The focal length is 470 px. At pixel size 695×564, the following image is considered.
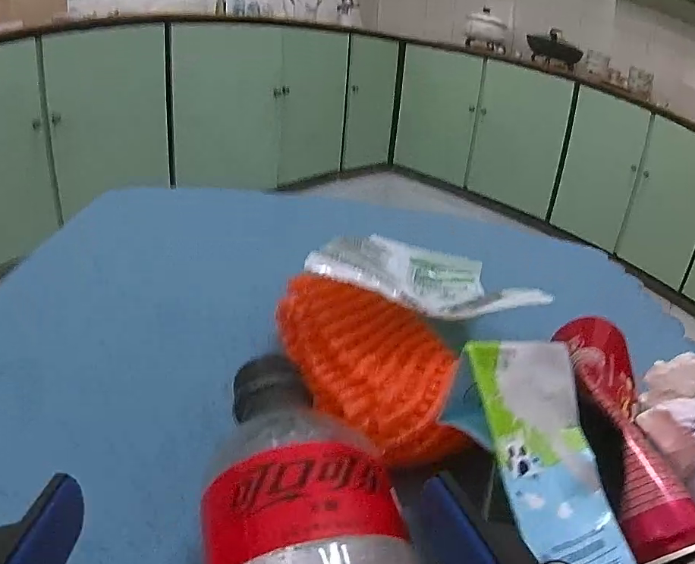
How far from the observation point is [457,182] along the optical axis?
7.718ft

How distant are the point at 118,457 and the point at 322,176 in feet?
6.914

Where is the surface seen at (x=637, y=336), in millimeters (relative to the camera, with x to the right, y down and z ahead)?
(237, 32, 323)

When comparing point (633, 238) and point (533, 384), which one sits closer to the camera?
point (533, 384)

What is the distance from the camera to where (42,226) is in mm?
1214

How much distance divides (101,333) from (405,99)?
2409mm

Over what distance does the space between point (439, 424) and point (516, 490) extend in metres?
0.048

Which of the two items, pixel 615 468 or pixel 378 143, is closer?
pixel 615 468

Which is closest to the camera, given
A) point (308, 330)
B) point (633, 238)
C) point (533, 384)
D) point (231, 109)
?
point (533, 384)

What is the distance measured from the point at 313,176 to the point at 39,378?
2028 mm

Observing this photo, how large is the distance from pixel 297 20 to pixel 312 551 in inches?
77.68

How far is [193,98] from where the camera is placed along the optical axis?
147.5 centimetres

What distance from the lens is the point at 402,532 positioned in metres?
0.108

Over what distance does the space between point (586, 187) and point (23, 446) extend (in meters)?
2.219

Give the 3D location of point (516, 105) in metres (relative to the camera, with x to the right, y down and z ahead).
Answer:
(0.822, -0.845, 2.008)

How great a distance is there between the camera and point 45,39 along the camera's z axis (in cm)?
99.1

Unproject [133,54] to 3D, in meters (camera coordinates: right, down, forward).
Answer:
(-0.621, -0.746, 1.236)

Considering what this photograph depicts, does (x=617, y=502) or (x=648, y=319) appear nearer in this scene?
(x=617, y=502)

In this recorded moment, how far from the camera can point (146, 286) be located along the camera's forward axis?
0.298 metres

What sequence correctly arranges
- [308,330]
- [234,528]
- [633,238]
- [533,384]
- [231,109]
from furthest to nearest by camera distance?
1. [633,238]
2. [231,109]
3. [308,330]
4. [533,384]
5. [234,528]

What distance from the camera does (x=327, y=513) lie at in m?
0.102

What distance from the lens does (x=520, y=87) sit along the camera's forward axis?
195.9 cm

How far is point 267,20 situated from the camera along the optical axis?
5.153ft
